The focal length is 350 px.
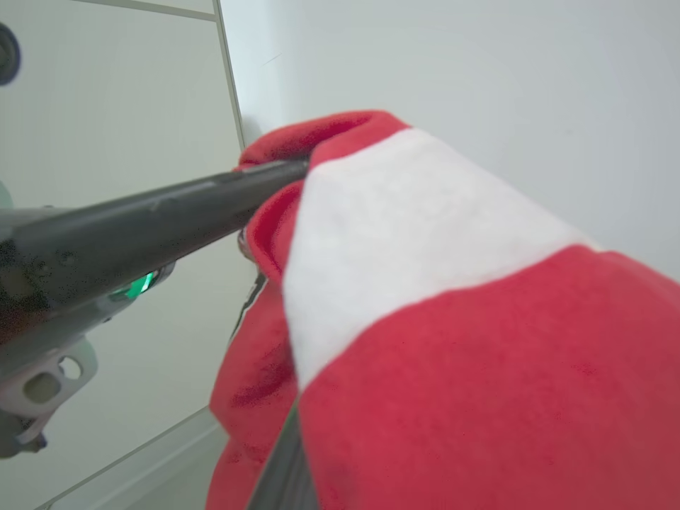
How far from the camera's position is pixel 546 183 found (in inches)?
20.02

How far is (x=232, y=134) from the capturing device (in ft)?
2.251

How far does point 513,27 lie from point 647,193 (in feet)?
0.980

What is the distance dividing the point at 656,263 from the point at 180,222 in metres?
0.580

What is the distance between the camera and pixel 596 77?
432 millimetres

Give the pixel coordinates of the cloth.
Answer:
(486, 340)

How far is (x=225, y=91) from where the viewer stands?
2.209ft

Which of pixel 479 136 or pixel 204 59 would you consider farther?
pixel 204 59

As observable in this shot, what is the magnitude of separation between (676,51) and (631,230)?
0.717 feet

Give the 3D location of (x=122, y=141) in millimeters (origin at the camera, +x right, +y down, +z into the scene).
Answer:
(-333, -174, 571)

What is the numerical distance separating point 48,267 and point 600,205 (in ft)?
1.918

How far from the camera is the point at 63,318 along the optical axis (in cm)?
10.2

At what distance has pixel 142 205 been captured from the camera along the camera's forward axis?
100mm

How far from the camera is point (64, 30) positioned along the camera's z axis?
512 millimetres

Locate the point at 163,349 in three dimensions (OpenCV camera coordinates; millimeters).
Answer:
(-322, 175, 648)

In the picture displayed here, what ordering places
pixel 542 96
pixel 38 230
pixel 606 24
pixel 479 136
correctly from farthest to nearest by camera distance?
pixel 479 136
pixel 542 96
pixel 606 24
pixel 38 230

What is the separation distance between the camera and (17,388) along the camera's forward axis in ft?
0.359

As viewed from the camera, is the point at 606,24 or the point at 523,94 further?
the point at 523,94
